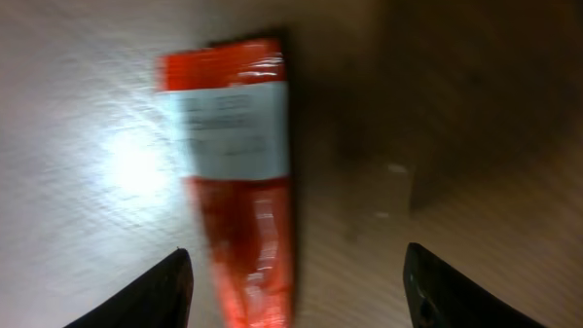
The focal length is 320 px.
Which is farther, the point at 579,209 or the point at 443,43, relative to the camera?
the point at 579,209

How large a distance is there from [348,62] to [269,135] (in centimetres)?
3.1

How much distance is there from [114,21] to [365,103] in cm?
7.2

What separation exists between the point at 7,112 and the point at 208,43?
0.060 meters

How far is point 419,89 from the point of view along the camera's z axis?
0.094 meters

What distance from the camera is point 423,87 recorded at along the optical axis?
0.094 m

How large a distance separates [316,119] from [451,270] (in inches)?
2.10

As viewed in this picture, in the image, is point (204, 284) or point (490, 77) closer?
point (490, 77)

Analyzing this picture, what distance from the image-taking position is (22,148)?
0.299 feet

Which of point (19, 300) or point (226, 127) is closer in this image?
point (226, 127)

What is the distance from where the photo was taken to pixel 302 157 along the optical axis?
0.100 m

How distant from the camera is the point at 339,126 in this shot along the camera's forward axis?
0.096 meters

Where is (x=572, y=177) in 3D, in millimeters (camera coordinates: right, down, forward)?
(100, 5, 111)

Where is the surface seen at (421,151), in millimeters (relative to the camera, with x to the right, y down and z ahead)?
(42, -4, 102)

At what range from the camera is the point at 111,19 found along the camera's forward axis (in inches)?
3.14

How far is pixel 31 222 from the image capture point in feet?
0.331

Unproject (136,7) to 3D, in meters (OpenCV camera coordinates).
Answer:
(-0.039, -0.040, 0.079)

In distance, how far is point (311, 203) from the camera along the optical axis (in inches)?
4.20

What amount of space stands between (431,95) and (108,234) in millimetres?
113

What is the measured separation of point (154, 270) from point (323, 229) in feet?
0.184

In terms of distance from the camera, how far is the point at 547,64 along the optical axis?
0.094 meters
